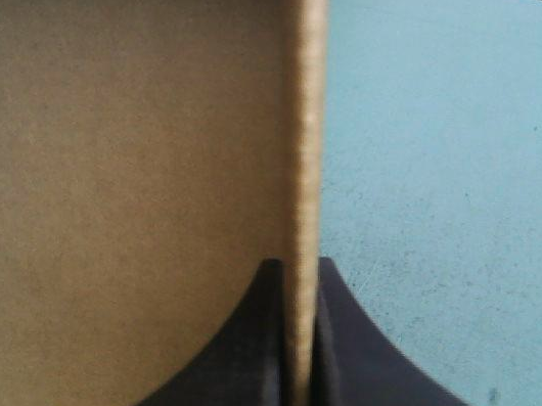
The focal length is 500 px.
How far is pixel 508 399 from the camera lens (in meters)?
0.361

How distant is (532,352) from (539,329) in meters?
0.017

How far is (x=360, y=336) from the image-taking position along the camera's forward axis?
8.6 centimetres

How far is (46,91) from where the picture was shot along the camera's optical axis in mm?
174

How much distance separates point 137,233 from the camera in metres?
0.184

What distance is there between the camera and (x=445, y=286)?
385mm

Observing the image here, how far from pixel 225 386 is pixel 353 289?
0.324 meters

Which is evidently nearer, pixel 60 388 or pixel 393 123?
pixel 60 388

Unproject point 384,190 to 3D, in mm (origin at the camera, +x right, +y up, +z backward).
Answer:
(93, 10, -411)

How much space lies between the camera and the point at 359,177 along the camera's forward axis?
1.362 ft

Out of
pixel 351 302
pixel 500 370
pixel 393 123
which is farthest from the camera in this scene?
pixel 393 123

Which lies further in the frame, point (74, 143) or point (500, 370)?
point (500, 370)

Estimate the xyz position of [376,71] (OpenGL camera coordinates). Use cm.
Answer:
(9.6, 12.0, -44.8)

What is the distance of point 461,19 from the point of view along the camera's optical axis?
464 mm

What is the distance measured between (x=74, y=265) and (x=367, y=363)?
0.141 metres

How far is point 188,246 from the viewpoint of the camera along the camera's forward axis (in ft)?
0.604

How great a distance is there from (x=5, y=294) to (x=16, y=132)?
0.061 metres

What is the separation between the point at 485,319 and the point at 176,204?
288 millimetres

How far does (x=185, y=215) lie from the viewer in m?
0.181

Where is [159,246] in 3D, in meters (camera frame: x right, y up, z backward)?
(-0.040, -0.016, -0.185)

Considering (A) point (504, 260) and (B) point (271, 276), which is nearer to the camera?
(B) point (271, 276)

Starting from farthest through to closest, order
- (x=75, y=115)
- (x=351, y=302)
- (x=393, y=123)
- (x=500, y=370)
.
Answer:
(x=393, y=123) > (x=500, y=370) > (x=75, y=115) > (x=351, y=302)

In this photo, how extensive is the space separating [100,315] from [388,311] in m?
0.243
